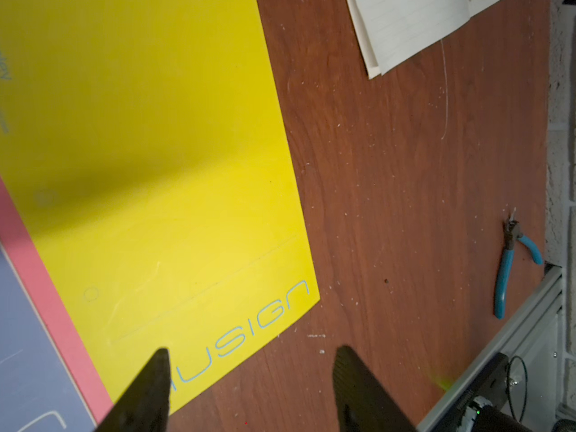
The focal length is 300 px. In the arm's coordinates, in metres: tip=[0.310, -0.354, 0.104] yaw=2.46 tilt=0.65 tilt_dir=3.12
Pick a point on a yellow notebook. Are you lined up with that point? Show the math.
Yellow notebook: pixel (94, 73)
Spot straight below the gripper: (180, 267)
Error right in the picture ≈ -0.038 m
Error up in the picture ≈ 0.093 m
Picture right, in the arm's axes = (cos(yaw), sin(yaw)) = (cos(2.46), sin(2.46)) = (-0.777, 0.630)
Picture up, in the arm's axes = (-sin(yaw), cos(yaw)) = (-0.630, -0.777)
Move = error right × picture right + error up × picture up = -0.038 × (-0.777, 0.630) + 0.093 × (-0.630, -0.777) = (-0.029, -0.096) m
Goal = tip + move = (0.310, -0.354) + (-0.029, -0.096) = (0.281, -0.450) m
Distance to move = √((-0.029)² + (-0.096)²) = 0.100 m
Lined up (within 0.02 m)? 0.100 ≥ 0.02, so no
